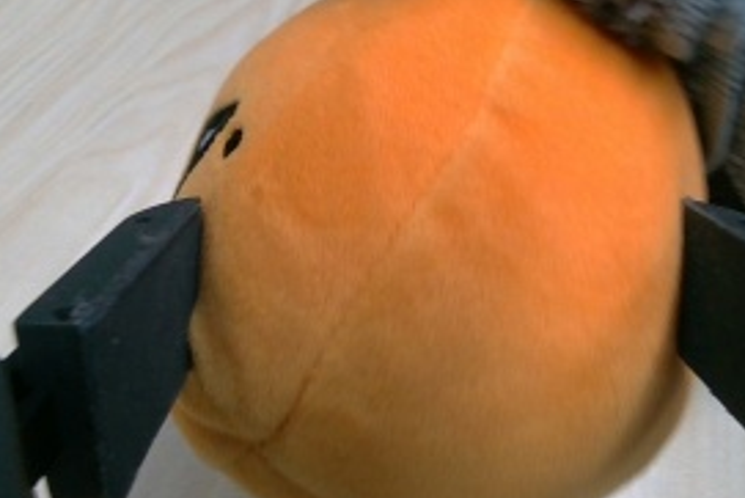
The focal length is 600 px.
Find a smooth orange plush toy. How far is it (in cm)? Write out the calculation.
Position in the image: (443, 171)
Edges: (206, 233), (679, 245)
Span in pixels = sqrt((679 - 206)^2 + (245 - 233)^2) = 473 px
True span: about 7.0 cm
Depth = focal length * true span / span in pixels = 600 * 7.0 / 473 = 8.9 cm
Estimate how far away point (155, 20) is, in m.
0.271
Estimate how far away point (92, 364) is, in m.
0.060
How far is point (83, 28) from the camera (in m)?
0.264
